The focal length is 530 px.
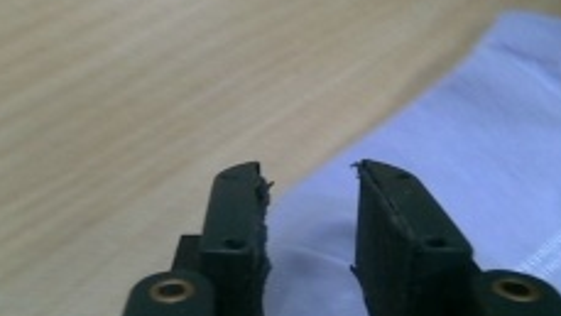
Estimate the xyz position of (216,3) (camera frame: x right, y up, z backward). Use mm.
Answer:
(-24, 58, -201)

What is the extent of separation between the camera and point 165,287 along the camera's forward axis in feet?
0.233

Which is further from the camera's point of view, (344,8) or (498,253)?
(344,8)

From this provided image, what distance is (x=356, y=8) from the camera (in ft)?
0.688

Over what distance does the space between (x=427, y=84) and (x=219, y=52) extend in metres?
0.075

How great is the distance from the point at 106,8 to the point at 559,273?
0.175 m

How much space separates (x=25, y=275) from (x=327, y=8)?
0.465ft

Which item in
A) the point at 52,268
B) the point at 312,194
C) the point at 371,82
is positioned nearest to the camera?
the point at 52,268

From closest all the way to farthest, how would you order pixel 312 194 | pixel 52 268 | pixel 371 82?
pixel 52 268
pixel 312 194
pixel 371 82

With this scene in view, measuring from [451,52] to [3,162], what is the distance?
16.0cm

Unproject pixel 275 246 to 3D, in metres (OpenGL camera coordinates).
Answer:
(-0.001, -0.024, -0.142)

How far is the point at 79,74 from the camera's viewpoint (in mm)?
175

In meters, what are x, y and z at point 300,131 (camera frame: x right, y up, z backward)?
(0.006, 0.009, -0.176)

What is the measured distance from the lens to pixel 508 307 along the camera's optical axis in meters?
0.067

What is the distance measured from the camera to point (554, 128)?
0.628 ft

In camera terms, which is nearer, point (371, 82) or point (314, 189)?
point (314, 189)

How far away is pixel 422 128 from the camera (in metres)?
0.182

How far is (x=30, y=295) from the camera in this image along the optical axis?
0.137m

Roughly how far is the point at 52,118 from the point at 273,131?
0.070m

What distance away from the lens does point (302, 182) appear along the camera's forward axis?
6.52 inches

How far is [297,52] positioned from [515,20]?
0.296 ft

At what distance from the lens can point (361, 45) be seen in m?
0.200

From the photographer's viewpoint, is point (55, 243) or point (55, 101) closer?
point (55, 243)
